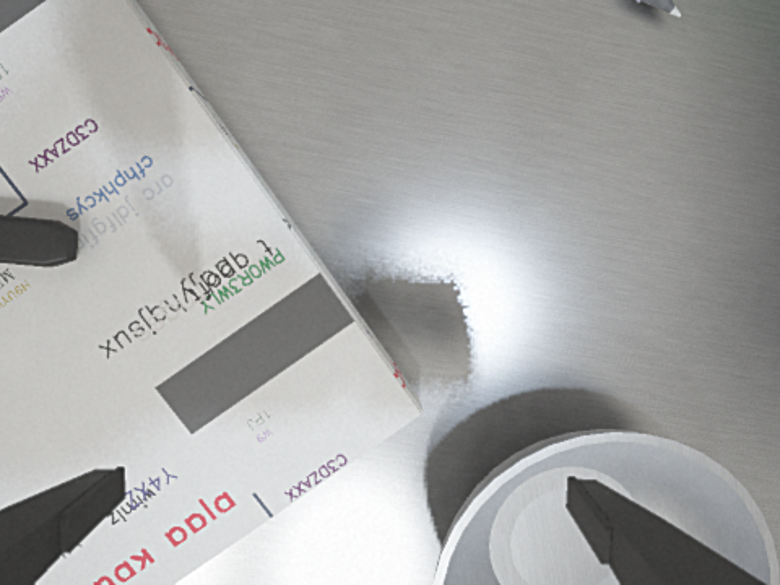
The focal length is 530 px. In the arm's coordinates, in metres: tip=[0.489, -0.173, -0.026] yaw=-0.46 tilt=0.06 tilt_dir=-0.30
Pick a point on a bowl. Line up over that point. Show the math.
Bowl: at (550, 540)
Spot straight below the gripper: (353, 402)
Error right in the picture ≈ 0.079 m
Error up in the picture ≈ -0.060 m
Picture right, in the arm's axes = (cos(yaw), sin(yaw)) = (cos(-0.46), sin(-0.46)) = (0.896, -0.444)
Picture up, in the arm's axes = (-sin(yaw), cos(yaw)) = (0.444, 0.896)
Move = error right × picture right + error up × picture up = 0.079 × (0.896, -0.444) + (-0.060) × (0.444, 0.896) = (0.044, -0.089) m
Target = tip + move = (0.489, -0.173) + (0.044, -0.089) = (0.533, -0.262) m
Length of the move = √(0.044² + (-0.089)²) = 0.099 m
Lined up already (within 0.02 m)? 0.099 ≥ 0.02, so no
